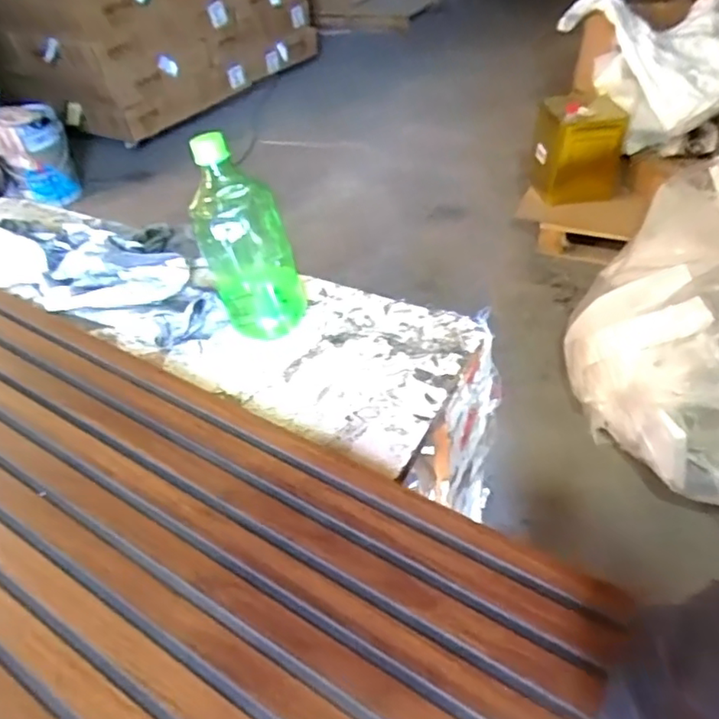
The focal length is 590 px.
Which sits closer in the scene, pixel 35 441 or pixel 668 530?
pixel 35 441

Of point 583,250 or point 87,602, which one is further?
point 583,250

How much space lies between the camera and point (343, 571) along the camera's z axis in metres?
0.420

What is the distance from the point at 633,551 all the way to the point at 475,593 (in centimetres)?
106.8

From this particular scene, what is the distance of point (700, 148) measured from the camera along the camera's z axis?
2.236 m

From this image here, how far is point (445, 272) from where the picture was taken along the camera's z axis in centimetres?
203.5

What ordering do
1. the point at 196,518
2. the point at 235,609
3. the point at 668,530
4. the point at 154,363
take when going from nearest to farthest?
the point at 235,609 → the point at 196,518 → the point at 154,363 → the point at 668,530

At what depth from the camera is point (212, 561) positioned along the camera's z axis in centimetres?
43.1

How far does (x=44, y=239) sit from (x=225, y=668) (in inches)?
24.02

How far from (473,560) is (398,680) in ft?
0.308

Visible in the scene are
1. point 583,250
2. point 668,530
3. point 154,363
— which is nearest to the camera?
point 154,363

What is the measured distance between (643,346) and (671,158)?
1.276 meters

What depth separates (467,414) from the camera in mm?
633

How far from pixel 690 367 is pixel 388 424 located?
0.980 metres

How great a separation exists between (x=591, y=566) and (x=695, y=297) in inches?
25.02

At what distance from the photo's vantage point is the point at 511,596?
395 millimetres

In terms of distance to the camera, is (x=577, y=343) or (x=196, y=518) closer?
(x=196, y=518)

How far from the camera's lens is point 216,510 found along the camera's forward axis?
46.2 centimetres

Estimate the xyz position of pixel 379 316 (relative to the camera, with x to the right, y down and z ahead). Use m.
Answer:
(0.021, -0.047, 0.647)

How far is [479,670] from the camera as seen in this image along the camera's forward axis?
0.365 m

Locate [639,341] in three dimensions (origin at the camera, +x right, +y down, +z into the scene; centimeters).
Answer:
(65.2, -4.2, 138.4)

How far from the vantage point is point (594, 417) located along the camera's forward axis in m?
1.529

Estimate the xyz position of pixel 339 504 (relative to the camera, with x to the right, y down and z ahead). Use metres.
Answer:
(-0.016, 0.112, 0.459)
